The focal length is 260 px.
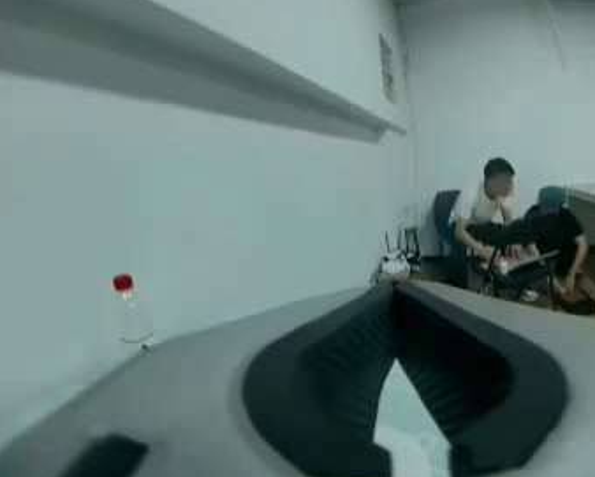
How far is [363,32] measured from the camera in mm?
1381

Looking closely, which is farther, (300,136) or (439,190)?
(439,190)

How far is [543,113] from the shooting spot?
1.724 meters

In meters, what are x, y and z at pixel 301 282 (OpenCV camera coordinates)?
(0.017, 0.197, 1.251)

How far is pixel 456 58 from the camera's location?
2.034 metres

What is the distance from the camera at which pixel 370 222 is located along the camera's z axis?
1.972m

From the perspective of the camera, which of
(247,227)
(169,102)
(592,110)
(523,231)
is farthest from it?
(592,110)

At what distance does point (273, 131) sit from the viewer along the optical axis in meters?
1.041

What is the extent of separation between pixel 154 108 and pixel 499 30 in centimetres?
323.1

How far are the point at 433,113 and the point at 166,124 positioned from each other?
2.655 metres

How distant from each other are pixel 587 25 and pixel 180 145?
12.542 ft

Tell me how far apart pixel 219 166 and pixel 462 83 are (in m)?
2.687

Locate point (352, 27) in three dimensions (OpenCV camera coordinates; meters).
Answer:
(0.261, -1.244, 1.236)

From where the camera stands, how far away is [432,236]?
2684mm

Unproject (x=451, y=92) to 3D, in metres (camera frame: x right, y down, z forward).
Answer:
(1.589, -1.511, 2.181)

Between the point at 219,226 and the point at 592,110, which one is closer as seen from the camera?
the point at 219,226

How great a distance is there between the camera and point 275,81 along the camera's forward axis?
0.959 m

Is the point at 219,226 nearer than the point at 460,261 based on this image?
Yes

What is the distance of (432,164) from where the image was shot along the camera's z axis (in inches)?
98.62

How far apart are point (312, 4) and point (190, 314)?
1239 mm

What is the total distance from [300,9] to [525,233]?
158.0 centimetres

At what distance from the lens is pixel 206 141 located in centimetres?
79.5

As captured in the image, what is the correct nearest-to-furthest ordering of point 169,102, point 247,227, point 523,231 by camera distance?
point 169,102, point 247,227, point 523,231
